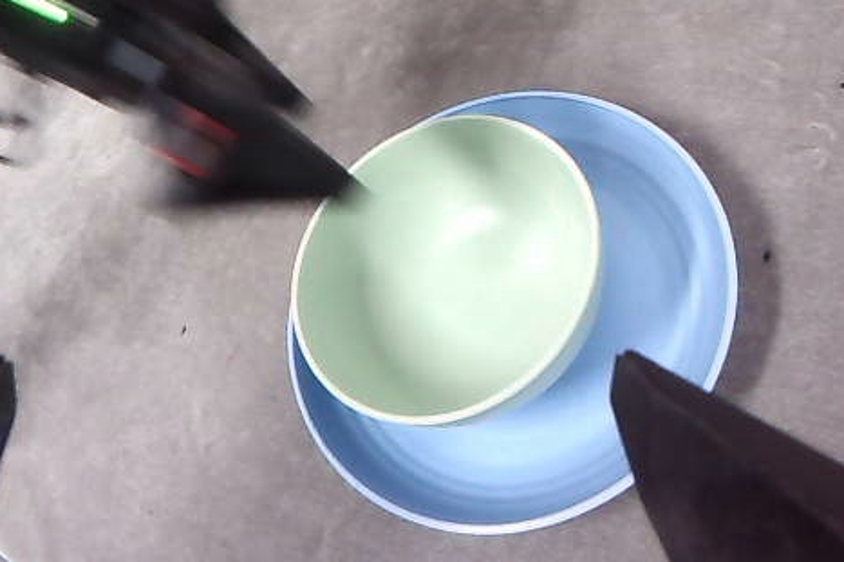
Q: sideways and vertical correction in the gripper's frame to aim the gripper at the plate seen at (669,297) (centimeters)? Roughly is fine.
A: Right: 14 centimeters, then down: 9 centimeters.
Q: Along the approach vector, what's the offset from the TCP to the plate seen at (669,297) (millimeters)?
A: 186 millimeters.
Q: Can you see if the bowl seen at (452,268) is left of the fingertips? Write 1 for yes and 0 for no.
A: 0
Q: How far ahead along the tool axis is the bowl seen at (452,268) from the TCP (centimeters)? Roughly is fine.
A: 24 centimeters.
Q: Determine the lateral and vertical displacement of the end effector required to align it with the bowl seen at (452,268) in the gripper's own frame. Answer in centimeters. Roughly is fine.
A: Right: 7 centimeters, then down: 11 centimeters.
